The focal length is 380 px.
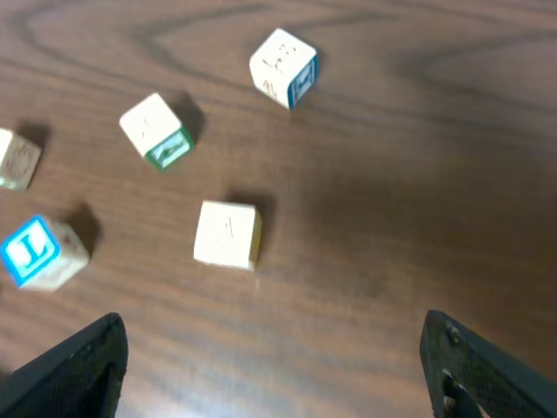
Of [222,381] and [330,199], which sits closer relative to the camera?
[222,381]

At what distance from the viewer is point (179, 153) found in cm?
24.7

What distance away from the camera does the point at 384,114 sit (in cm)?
24.9

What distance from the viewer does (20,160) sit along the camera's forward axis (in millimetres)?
245

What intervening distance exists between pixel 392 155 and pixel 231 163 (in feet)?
0.340

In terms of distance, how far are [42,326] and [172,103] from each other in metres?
0.168

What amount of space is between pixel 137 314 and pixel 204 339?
45 mm

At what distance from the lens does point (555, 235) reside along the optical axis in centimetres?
22.0

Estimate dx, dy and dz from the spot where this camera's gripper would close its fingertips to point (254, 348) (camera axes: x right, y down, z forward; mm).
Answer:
(-11, 45, 120)

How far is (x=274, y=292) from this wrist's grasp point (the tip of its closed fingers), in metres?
0.129

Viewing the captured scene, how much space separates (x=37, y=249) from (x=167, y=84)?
140mm

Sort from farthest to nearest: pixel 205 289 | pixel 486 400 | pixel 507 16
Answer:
pixel 507 16 > pixel 205 289 > pixel 486 400

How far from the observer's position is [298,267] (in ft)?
0.740

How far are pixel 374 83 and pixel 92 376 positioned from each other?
239 millimetres

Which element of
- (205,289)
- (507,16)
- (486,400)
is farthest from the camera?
(507,16)

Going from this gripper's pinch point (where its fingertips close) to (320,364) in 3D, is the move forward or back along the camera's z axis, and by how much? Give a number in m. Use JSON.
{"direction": "forward", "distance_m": 0.115}

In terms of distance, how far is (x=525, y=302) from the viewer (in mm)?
211

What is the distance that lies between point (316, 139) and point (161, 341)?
0.517 feet

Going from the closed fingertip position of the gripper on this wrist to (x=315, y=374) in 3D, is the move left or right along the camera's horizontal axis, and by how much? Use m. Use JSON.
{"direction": "right", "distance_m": 0.023}

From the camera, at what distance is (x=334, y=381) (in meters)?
0.207

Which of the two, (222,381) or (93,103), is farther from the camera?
(93,103)

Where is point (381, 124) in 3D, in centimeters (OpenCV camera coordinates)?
(6.7, -5.5, 24.7)

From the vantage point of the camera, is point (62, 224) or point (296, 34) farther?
point (296, 34)

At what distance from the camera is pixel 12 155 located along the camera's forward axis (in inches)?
9.34

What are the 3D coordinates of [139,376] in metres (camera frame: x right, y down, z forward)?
(-0.081, 0.097, 0.215)

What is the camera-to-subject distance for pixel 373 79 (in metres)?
0.257

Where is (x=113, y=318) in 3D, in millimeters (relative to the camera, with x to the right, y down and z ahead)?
(-39, 26, 88)
